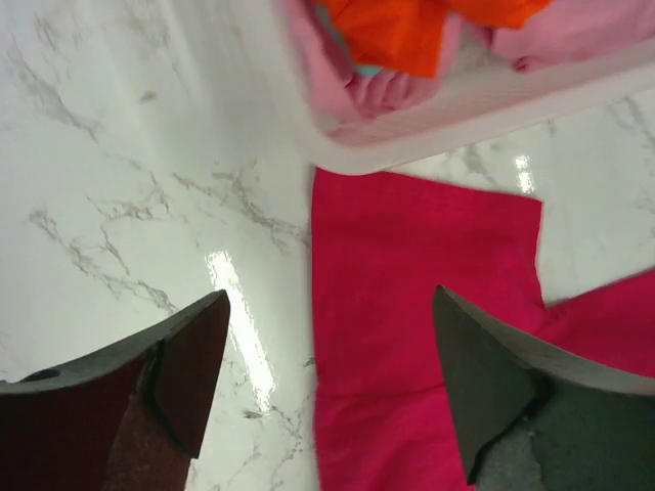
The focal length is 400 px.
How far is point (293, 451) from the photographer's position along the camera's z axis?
12.87 inches

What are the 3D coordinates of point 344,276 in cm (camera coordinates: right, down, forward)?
(0.9, 2.2, 30.6)

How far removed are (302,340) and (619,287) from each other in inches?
11.09

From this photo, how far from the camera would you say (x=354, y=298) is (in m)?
0.308

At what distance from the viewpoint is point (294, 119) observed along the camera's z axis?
192 mm

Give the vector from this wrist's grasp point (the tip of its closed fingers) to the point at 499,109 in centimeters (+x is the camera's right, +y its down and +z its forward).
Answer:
(8.8, -9.0, 5.7)

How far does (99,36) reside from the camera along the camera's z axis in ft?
0.870

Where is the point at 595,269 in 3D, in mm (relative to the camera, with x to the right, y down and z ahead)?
(229, 19, 348)

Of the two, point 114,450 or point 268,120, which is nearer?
point 114,450

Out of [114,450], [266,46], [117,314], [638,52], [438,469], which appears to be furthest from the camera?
[438,469]

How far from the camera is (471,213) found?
1.043 feet

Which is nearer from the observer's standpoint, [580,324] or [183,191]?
[183,191]

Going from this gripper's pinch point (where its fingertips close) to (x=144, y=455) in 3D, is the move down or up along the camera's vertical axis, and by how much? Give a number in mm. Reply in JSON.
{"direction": "down", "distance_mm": 25}

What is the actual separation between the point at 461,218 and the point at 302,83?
16.5cm

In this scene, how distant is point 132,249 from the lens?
0.287 m

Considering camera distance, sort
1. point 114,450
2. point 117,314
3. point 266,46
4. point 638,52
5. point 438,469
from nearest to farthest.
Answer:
point 114,450, point 266,46, point 638,52, point 117,314, point 438,469

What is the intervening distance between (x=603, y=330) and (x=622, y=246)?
0.252 feet

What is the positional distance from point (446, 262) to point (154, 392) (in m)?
0.266

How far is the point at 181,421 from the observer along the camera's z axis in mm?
102

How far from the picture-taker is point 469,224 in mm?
318

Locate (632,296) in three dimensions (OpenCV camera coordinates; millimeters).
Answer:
(267, 43, 352)

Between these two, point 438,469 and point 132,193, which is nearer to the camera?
point 132,193

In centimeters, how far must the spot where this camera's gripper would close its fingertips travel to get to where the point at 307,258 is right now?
15.9

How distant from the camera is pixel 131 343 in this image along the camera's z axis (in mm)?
94

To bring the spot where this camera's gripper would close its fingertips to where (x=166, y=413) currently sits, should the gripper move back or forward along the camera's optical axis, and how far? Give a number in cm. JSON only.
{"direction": "back", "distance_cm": 5.6}

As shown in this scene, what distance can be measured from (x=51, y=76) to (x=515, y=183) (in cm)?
34.7

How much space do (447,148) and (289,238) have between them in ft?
0.464
